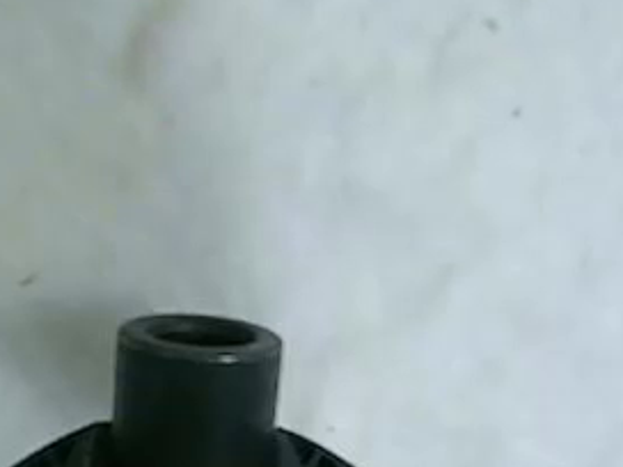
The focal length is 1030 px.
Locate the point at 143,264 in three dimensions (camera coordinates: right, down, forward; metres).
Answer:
(-0.022, 0.004, 0.136)

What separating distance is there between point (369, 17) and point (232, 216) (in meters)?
0.030

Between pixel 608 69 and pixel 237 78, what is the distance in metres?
0.047

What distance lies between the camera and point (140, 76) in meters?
0.130

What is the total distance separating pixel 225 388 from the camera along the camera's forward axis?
0.114 m

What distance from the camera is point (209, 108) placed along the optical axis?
13.2cm

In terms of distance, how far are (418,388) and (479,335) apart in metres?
0.011

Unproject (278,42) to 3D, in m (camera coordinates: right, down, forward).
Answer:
(-0.004, -0.024, 0.131)

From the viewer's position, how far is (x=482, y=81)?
0.135 metres

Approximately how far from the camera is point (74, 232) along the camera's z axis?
5.27 inches

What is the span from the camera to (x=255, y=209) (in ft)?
0.446

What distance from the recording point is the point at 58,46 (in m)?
0.128

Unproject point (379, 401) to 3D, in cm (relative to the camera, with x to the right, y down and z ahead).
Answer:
(1.0, 2.4, 14.5)

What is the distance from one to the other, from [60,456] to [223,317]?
31mm

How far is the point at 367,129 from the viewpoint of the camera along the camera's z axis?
13.5 cm

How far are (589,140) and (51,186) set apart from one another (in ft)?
0.229

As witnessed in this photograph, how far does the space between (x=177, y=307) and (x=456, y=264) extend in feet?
0.125

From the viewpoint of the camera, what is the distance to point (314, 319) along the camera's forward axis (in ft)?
0.462
